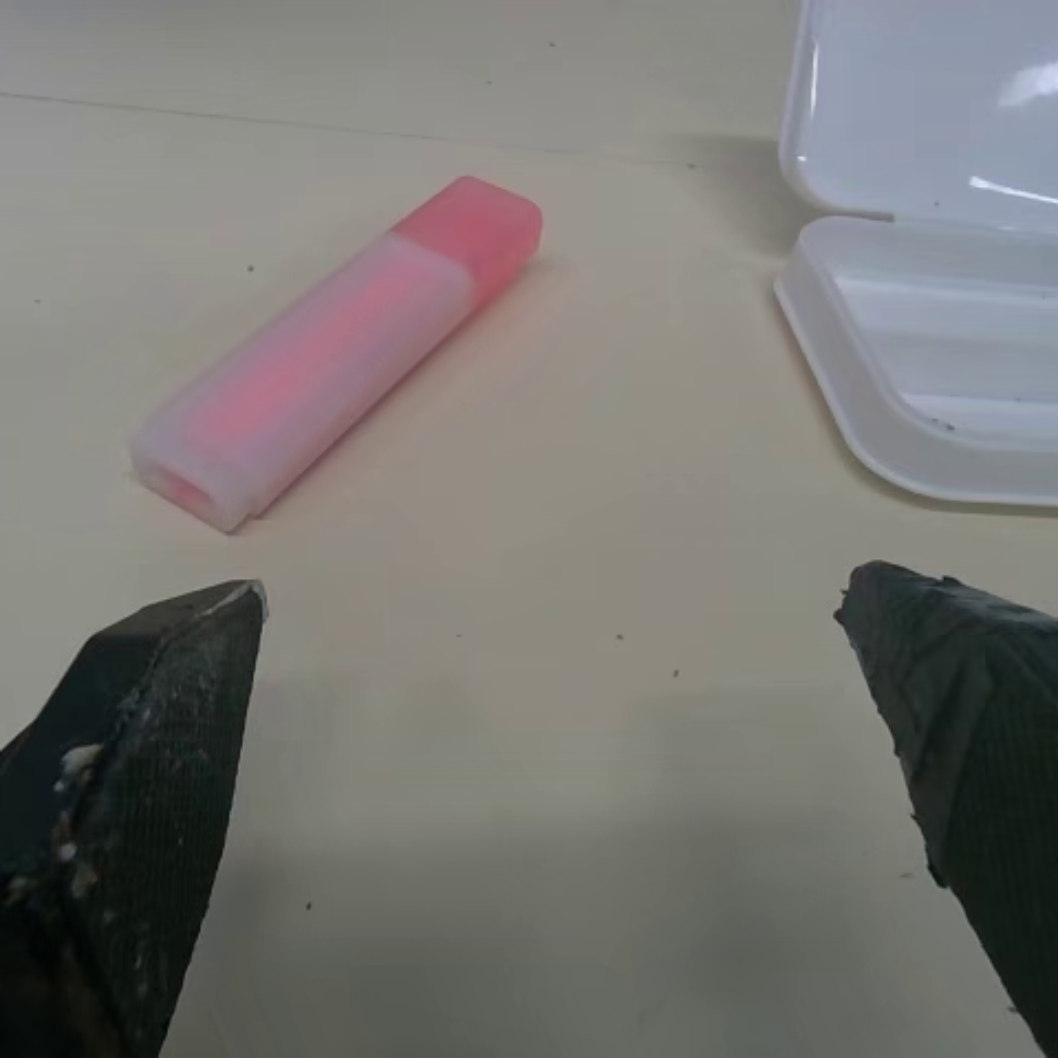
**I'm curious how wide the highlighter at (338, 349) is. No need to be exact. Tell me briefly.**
Probably around 1 in.

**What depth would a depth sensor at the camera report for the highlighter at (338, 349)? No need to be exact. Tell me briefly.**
About 7 in.

